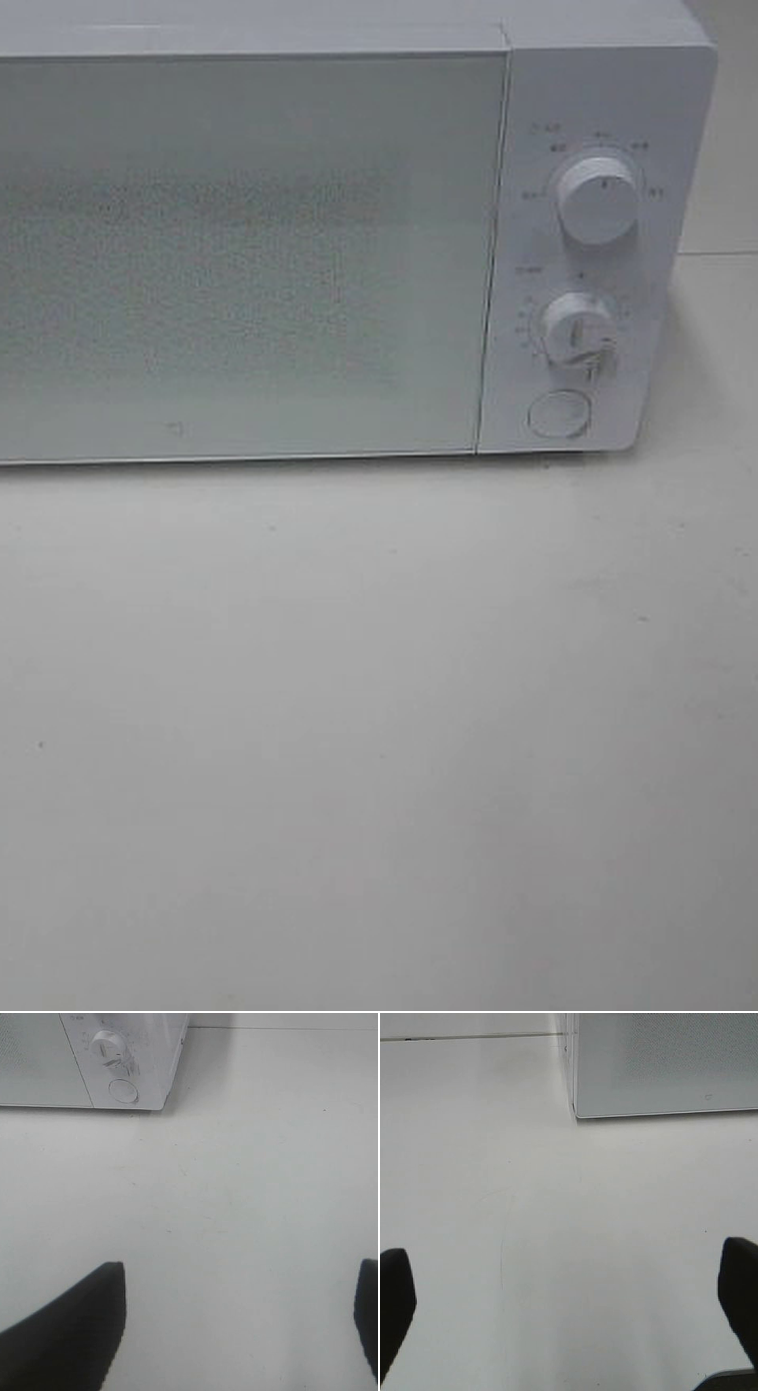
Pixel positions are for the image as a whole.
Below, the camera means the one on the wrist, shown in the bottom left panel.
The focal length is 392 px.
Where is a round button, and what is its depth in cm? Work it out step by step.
Location: (123, 1089)
Edge pixels: (109, 1091), (137, 1091)
Apparent size = 137 - 109 = 28 px
Real size ≈ 3.6 cm
Distance = focal length · real size / apparent size = 392 · 3.6 / 28 = 50.4 cm
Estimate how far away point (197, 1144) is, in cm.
50.3
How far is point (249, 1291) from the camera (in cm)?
37.0
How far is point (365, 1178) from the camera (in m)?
0.46
